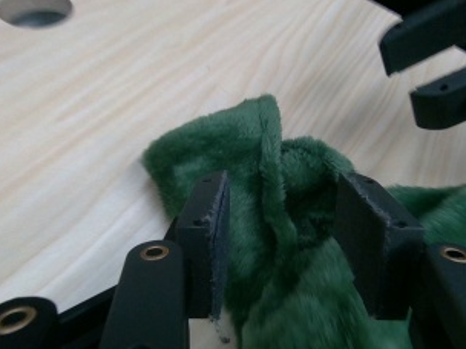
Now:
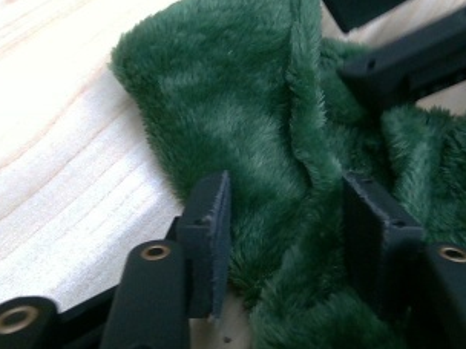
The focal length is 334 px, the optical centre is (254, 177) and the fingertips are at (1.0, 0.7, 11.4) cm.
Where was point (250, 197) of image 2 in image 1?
[238, 246]
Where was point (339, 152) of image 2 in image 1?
[293, 220]
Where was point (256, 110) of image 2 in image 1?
[239, 189]
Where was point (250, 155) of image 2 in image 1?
[236, 218]
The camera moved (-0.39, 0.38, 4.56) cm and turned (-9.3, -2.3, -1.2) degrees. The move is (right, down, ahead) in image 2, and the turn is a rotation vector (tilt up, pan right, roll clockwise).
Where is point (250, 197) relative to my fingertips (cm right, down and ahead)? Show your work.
In image 1: (238, 246)
Lens distortion: small
Corrected for the turn = (238, 246) rotated by (9.3, 2.3, 1.2) degrees = (251, 191)
Parallax in y = 191 - 197 = -6 px, too small to triangulate
Depth by eye ≈ 9.6 cm
Right of the camera = (x - centre x) · depth / focal length = (250 - 254) · 9.6 / 334 = -0.1 cm
Down from the camera = (y - centre y) · depth / focal length = (197 - 177) · 9.6 / 334 = 0.6 cm
From the fingertips = (right, down, depth) - fingertips = (-0.1, 0.6, 9.6) - (1.0, 0.7, 11.4) = (-1.1, -0.1, -1.8) cm
Between the fingers? yes
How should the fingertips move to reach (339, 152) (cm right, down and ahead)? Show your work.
In image 1: (293, 220)
Lens distortion: small
Corrected for the turn = (293, 220) rotated by (9.3, 2.3, 1.2) degrees = (306, 167)
Parallax in x = 306 - 339 = -33 px
Pixels from centre = 306 - 254 = 52 px
Depth = (focal length · move right - pixels from centre · move ahead) / parallax = (334 · (-0.39) - 52 · 4.56) / (-33) = (-130.26 - 237.12) / (-33) = -367.38 / (-33) = 11.1 cm
Right of the camera = (x - centre x) · depth / focal length = (339 - 254) · 11.1 / 334 = 2.8 cm
Down from the camera = (y - centre y) · depth / focal length = (152 - 177) · 11.1 / 334 = -0.8 cm
From the fingertips = (right, down, depth) - fingertips = (2.8, -0.8, 11.1) - (1.0, 0.7, 11.4) = (1.8, -1.5, -0.3) cm
Between the fingers? maybe
